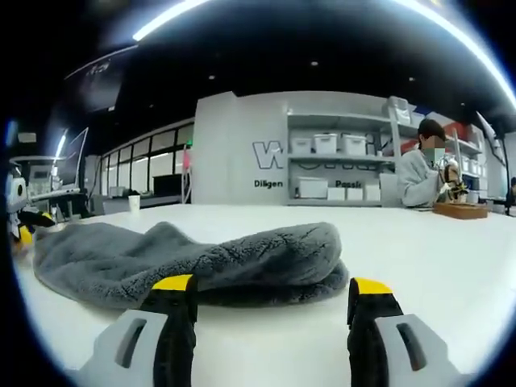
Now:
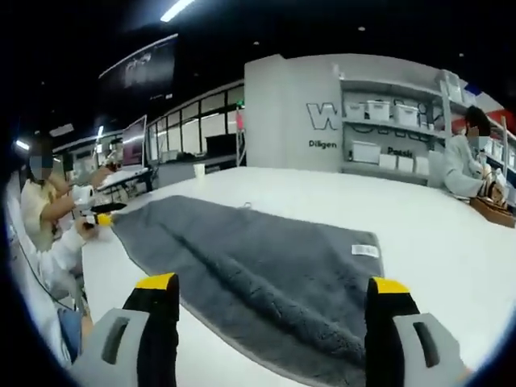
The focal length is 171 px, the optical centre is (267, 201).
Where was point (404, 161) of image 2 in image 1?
[353, 192]
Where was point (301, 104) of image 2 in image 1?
[248, 143]
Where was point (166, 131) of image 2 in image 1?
[117, 167]
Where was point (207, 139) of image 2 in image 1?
[154, 178]
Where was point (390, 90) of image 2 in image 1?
[337, 124]
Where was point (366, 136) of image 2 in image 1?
[313, 172]
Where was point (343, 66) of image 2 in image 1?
[292, 103]
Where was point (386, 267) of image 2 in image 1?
hidden
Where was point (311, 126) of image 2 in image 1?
[257, 165]
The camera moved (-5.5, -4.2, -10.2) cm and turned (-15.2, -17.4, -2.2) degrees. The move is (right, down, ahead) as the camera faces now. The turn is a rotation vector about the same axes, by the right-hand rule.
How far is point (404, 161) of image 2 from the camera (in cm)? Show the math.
Match in image 1: (353, 192)
Lens distortion: too large to triangulate
Estimated depth ≈ 167.6 cm
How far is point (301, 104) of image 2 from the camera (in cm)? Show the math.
Match in image 1: (248, 143)
Lens distortion: too large to triangulate
Estimated depth ≈ 244.2 cm
